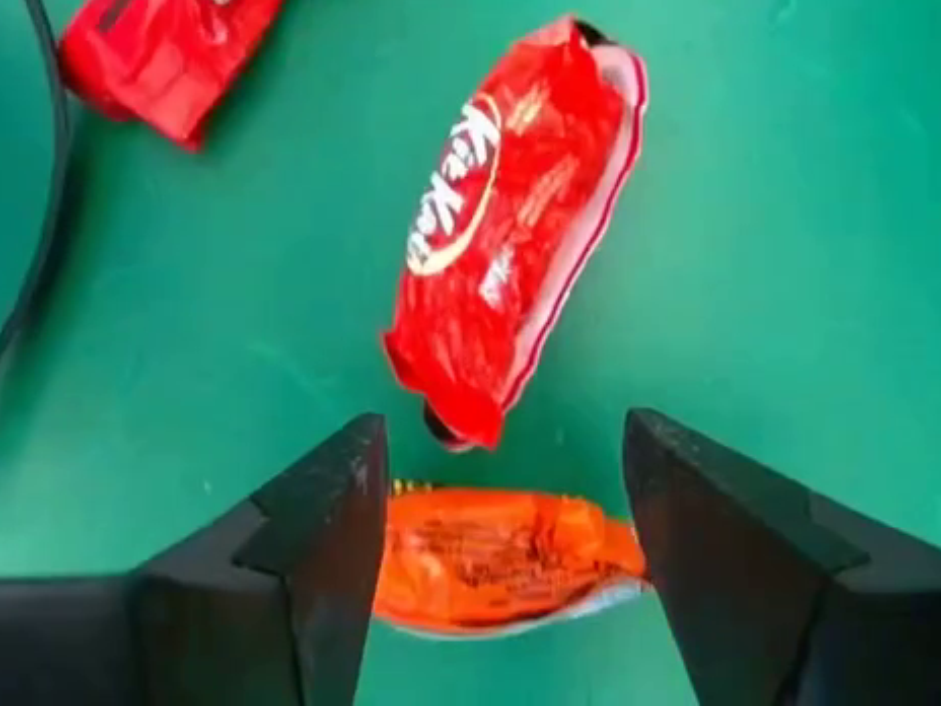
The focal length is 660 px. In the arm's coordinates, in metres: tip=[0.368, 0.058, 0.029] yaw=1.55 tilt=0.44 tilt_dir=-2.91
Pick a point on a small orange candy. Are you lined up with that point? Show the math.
Small orange candy: at (501, 565)
Spot straight below the gripper: (502, 444)
Gap right in the picture ≈ -0.001 m
Gap up in the picture ≈ -0.022 m
Picture right, in the arm's axes = (cos(yaw), sin(yaw)) = (cos(1.55), sin(1.55)) = (0.021, 1.000)
Picture up, in the arm's axes = (-sin(yaw), cos(yaw)) = (-1.000, 0.021)
Move = gap right × picture right + gap up × picture up = -0.001 × (0.021, 1.000) + (-0.022) × (-1.000, 0.021) = (0.022, -0.001) m
Goal = tip + move = (0.368, 0.058) + (0.022, -0.001) = (0.390, 0.057) m
Length of the move = √(0.022² + (-0.001)²) = 0.022 m
Lined up (within 0.02 m)? 0.022 ≥ 0.02, so no
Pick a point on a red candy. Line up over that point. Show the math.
Red candy: at (512, 199)
Spot straight below the gripper: (502, 444)
Gap right in the picture ≈ 0.002 m
Gap up in the picture ≈ 0.044 m
Picture right, in the arm's axes = (cos(yaw), sin(yaw)) = (cos(1.55), sin(1.55)) = (0.021, 1.000)
Picture up, in the arm's axes = (-sin(yaw), cos(yaw)) = (-1.000, 0.021)
Move = gap right × picture right + gap up × picture up = 0.002 × (0.021, 1.000) + 0.044 × (-1.000, 0.021) = (-0.044, 0.003) m
Goal = tip + move = (0.368, 0.058) + (-0.044, 0.003) = (0.324, 0.061) m
Length of the move = √((-0.044)² + 0.003²) = 0.044 m
Already lined up (within 0.02 m)? 0.044 ≥ 0.02, so no
